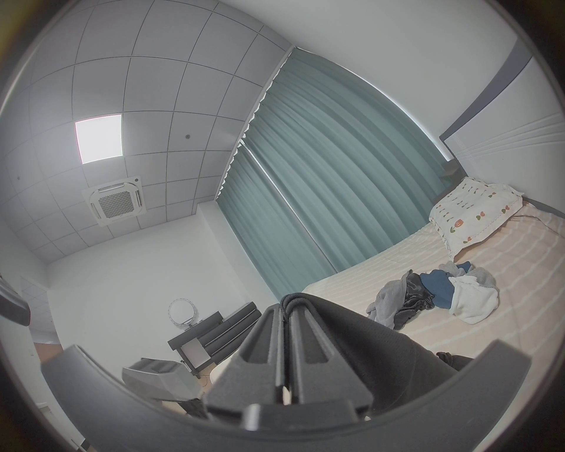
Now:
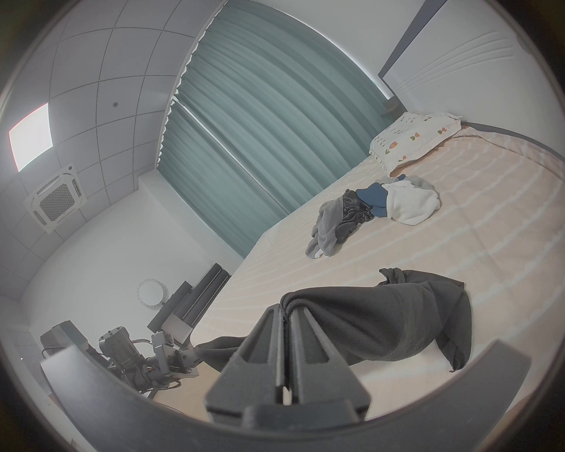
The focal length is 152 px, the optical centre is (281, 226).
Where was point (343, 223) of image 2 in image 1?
[403, 309]
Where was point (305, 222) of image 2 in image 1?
[357, 289]
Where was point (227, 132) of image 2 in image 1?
[287, 182]
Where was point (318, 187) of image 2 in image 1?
[372, 248]
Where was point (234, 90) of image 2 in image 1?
[298, 143]
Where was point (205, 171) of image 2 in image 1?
[261, 214]
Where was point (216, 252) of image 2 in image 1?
[255, 292]
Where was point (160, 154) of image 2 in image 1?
[221, 188]
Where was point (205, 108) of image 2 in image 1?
[269, 156]
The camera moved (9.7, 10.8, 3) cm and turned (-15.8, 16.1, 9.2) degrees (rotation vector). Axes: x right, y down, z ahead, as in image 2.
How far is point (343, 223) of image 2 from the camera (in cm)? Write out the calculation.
Match in image 1: (403, 309)
Lens distortion: too large to triangulate
Depth by eye ≈ 54.4 cm
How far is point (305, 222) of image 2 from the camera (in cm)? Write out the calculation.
Match in image 1: (357, 289)
Lens distortion: too large to triangulate
Depth by eye ≈ 107.7 cm
